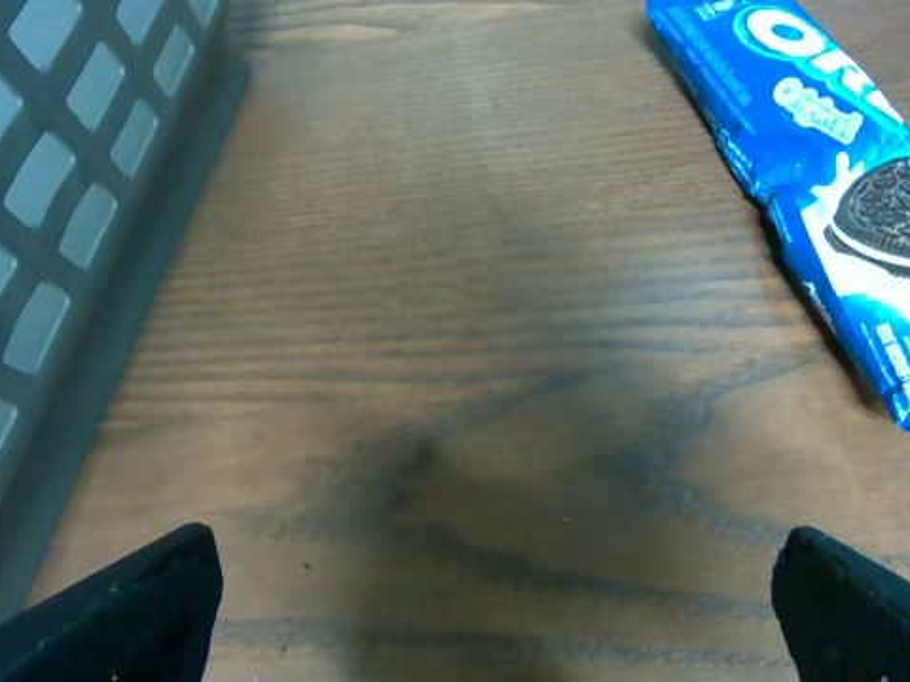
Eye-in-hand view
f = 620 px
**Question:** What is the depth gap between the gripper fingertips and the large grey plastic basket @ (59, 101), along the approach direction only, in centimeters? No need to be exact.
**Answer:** 11 centimeters

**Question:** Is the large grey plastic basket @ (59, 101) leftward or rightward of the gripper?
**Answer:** Left

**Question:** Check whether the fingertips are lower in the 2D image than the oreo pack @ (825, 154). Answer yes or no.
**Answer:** Yes

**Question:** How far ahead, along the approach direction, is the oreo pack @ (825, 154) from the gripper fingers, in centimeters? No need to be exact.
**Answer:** 13 centimeters

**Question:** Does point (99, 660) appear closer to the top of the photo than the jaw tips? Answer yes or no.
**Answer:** No

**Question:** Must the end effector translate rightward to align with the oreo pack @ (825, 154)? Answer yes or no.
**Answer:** Yes

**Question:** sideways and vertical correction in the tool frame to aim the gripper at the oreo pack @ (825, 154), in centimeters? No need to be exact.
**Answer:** Right 11 centimeters / up 4 centimeters

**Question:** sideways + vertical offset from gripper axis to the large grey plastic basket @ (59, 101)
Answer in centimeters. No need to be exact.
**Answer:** Left 12 centimeters / up 6 centimeters

